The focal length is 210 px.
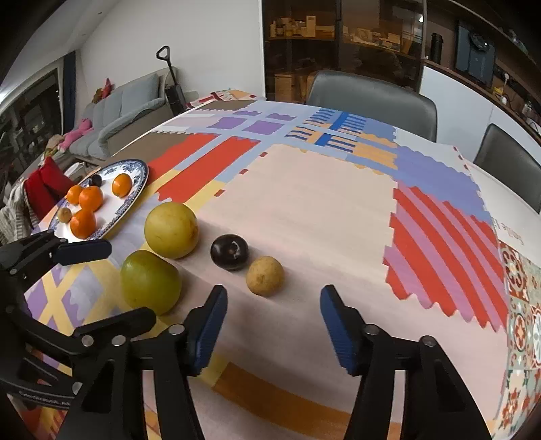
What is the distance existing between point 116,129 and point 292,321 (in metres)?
1.906

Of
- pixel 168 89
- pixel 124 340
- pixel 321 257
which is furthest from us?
pixel 168 89

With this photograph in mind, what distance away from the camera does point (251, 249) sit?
0.585ft

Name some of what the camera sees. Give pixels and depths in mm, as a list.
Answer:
- small tan fruit [264, 276]: 134 mm

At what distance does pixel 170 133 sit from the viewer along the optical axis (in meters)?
0.385

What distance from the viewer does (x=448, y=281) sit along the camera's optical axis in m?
0.145

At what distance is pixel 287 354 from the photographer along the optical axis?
0.399 ft

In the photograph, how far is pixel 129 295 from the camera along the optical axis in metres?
0.111

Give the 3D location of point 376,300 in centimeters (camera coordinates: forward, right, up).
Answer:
(14.3, 8.0, -5.2)

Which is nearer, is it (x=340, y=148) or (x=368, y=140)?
(x=340, y=148)

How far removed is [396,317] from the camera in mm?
132

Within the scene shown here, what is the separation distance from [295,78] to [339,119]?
2.904 ft

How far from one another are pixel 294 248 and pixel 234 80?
1.724 m

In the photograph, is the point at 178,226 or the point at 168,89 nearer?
the point at 178,226

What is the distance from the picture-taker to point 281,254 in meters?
0.175

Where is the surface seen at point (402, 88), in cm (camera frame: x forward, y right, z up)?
(38.1, 34.7, 39.2)

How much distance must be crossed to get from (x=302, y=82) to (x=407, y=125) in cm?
87.2

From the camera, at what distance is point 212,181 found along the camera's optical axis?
0.803 ft
